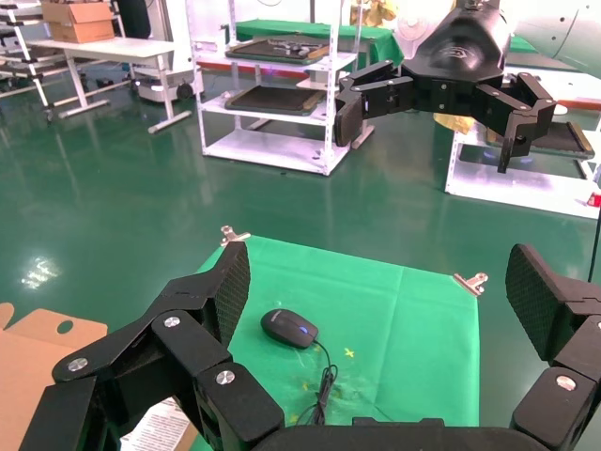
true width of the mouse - 54 mm
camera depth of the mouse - 681 mm
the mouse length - 95 mm
